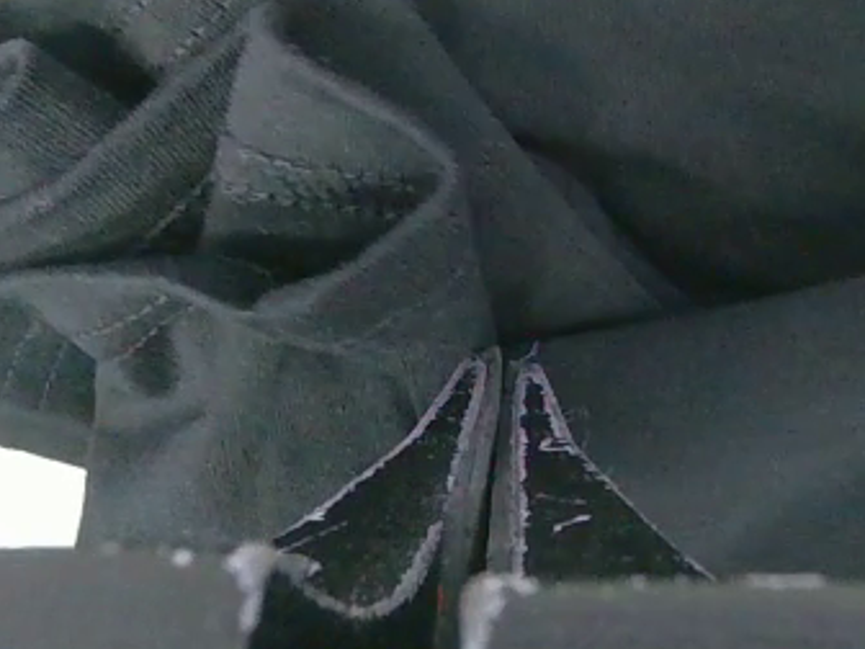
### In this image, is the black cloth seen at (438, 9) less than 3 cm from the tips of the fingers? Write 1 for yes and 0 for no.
0

